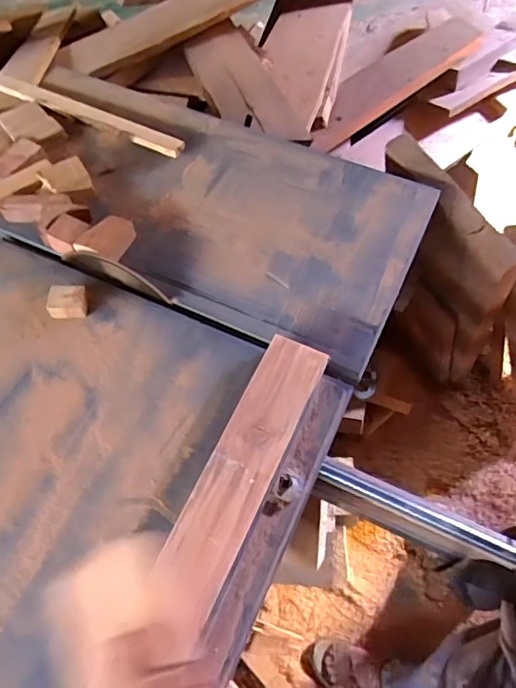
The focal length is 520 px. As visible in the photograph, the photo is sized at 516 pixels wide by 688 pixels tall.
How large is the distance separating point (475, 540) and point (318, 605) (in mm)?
693

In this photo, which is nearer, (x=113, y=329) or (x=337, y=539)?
(x=113, y=329)

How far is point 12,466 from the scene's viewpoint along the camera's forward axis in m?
0.696

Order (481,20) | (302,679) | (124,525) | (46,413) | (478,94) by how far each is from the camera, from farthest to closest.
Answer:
(481,20) → (478,94) → (302,679) → (46,413) → (124,525)

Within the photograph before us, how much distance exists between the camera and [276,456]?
0.660 m

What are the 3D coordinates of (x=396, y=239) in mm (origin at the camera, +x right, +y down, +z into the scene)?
(235, -177, 888)

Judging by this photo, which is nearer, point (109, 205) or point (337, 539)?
point (109, 205)

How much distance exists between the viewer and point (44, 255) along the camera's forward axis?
87.4 cm

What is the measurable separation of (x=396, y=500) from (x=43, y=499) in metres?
0.469

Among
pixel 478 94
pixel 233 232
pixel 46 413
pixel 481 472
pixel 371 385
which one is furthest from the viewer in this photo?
pixel 478 94

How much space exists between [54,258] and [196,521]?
496 millimetres

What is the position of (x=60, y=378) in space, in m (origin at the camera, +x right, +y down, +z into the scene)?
(-0.284, 0.049, 0.754)

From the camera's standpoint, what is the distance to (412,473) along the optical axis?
1.431 m

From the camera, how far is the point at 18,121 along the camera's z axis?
973mm

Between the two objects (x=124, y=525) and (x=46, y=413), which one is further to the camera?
(x=46, y=413)

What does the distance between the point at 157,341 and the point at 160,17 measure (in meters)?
1.270

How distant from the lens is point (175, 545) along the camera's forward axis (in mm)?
603

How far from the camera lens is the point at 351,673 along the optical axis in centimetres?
116.9

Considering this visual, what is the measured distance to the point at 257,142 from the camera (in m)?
0.968

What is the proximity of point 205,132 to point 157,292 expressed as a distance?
1.232 ft

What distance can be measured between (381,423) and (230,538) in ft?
2.828

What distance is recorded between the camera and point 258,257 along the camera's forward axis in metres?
0.866

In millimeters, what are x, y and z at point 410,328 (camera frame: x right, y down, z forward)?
(422, -43, 1454)
